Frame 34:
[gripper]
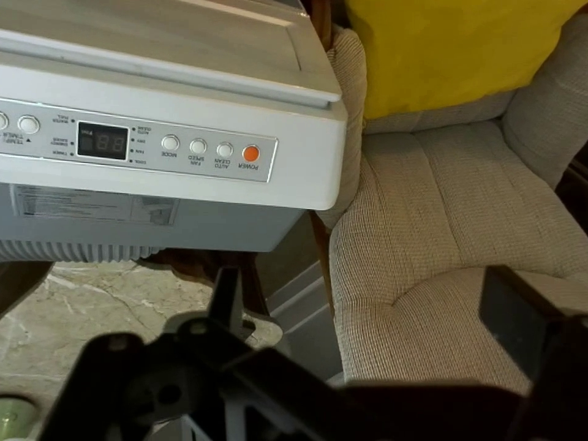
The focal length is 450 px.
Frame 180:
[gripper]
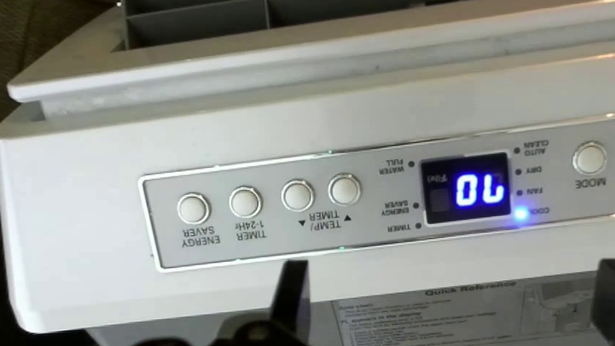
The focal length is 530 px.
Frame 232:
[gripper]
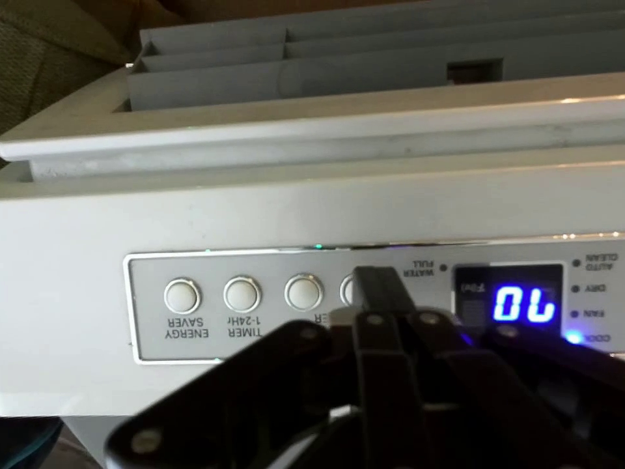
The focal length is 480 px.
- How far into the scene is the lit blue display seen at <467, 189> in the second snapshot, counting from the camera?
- 247 mm
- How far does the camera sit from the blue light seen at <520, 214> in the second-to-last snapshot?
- 245 mm
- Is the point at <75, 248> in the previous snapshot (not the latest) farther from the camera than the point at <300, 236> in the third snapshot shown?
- yes
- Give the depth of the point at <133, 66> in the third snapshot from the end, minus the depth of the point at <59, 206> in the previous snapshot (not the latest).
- 111 mm
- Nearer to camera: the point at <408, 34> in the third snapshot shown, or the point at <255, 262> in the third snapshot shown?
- the point at <255, 262> in the third snapshot shown
